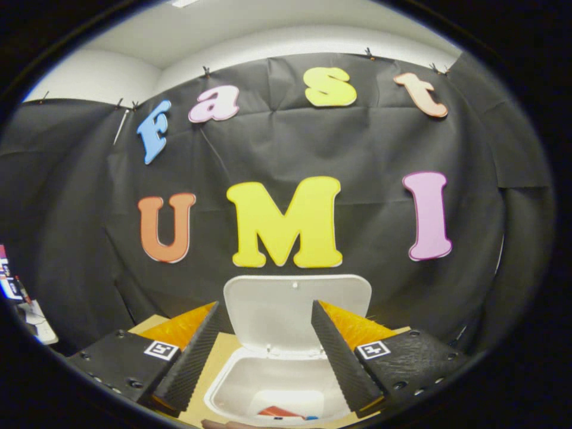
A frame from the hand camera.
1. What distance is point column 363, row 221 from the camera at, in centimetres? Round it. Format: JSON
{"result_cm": 53}
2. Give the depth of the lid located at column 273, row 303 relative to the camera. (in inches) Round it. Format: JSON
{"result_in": 9}
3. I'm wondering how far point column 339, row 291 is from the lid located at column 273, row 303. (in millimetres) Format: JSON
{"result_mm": 86}
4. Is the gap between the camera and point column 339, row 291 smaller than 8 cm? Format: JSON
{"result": false}
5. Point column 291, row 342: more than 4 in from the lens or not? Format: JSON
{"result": true}
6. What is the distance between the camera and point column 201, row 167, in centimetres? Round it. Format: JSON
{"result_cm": 63}
